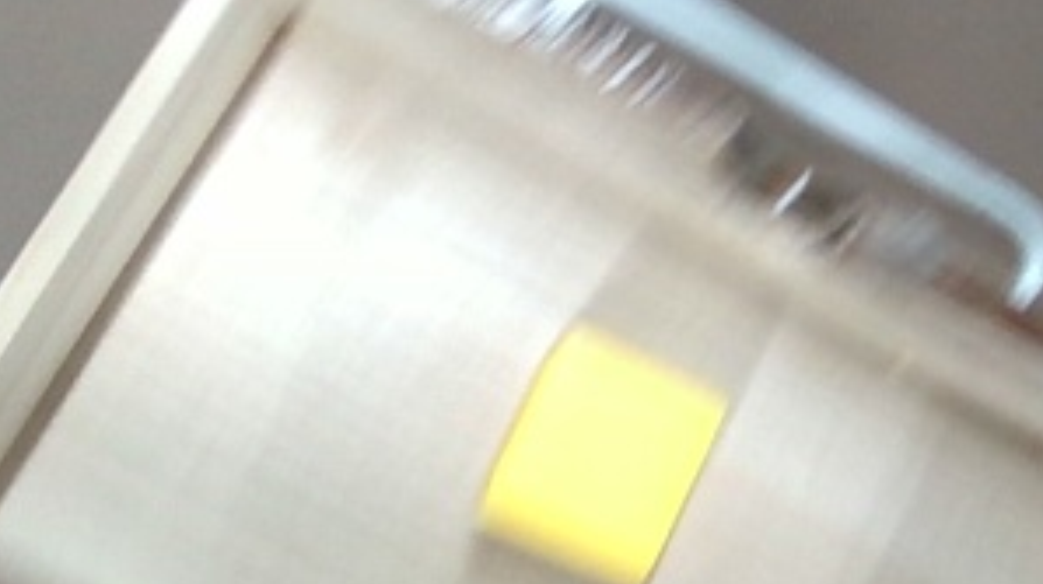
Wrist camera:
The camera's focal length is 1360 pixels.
- the yellow block range from camera: 365 mm
- width (the yellow block): 49 mm
